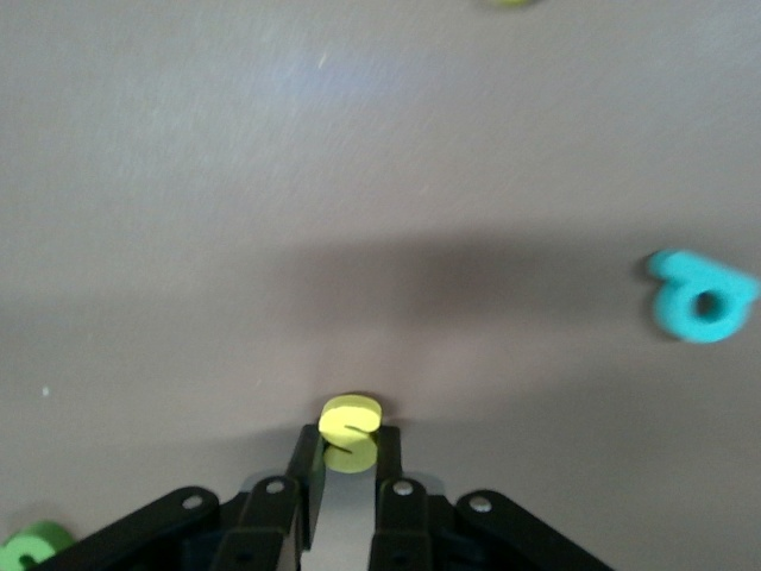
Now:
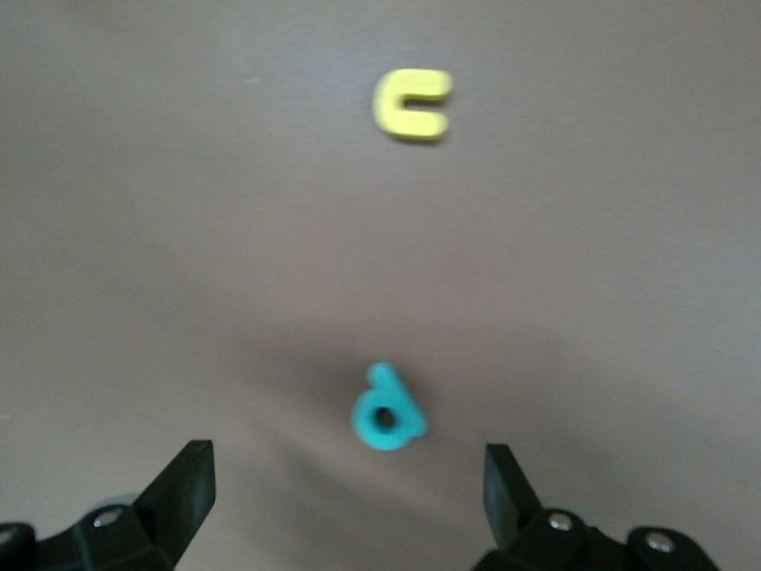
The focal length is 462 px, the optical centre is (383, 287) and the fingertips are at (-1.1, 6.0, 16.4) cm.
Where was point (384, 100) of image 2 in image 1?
out of view
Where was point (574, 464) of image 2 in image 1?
out of view
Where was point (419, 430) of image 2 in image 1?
[754, 294]
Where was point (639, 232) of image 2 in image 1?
out of view
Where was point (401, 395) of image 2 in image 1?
[722, 272]
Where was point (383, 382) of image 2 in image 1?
[689, 269]
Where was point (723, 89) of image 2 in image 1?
out of view
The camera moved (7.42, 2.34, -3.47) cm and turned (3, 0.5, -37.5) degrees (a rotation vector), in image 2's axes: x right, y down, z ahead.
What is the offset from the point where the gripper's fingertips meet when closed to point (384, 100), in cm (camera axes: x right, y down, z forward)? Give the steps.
Same point in image 1: out of view, so can't triangulate
Depth by eye ≈ 16.9 cm
Right of the camera = (x − centre x) × depth / focal length = (384 − 383) × 16.9 / 462 = 0.0 cm
Down from the camera = (y − centre y) × depth / focal length = (100 − 287) × 16.9 / 462 = -6.8 cm
Offset = (right, down, depth) − fingertips = (0.0, -6.8, 16.9) − (-1.1, 6.0, 16.4) = (1.1, -12.8, 0.5) cm
If I closed now, would that point be between the fingertips? no
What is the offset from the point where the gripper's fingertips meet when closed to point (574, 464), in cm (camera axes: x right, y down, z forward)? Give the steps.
Same point in image 1: out of view, so can't triangulate
Depth by eye ≈ 18.2 cm
Right of the camera = (x − centre x) × depth / focal length = (574 − 383) × 18.2 / 462 = 7.5 cm
Down from the camera = (y − centre y) × depth / focal length = (464 − 287) × 18.2 / 462 = 7.0 cm
Offset = (right, down, depth) − fingertips = (7.5, 7.0, 18.2) − (-1.1, 6.0, 16.4) = (8.6, 1.0, 1.8) cm
If I closed now, would that point be between the fingertips? no
